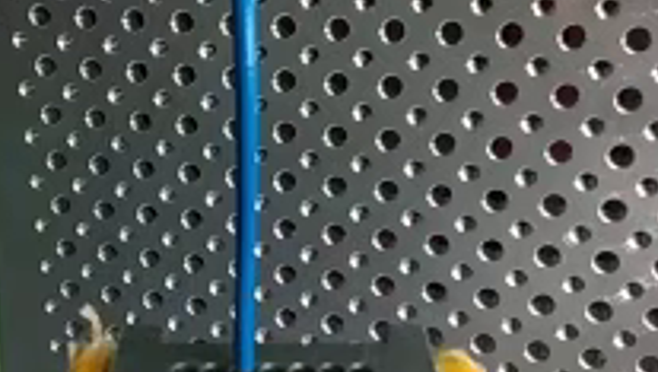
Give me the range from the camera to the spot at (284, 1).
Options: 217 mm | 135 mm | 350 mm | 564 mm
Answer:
350 mm
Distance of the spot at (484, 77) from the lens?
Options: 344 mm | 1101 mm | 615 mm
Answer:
344 mm
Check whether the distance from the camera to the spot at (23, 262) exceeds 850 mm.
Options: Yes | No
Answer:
No
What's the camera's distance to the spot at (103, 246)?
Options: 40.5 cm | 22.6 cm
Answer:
40.5 cm
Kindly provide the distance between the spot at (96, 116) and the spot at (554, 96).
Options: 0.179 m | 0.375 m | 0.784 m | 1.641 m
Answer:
0.179 m
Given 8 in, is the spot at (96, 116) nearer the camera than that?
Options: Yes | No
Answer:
No
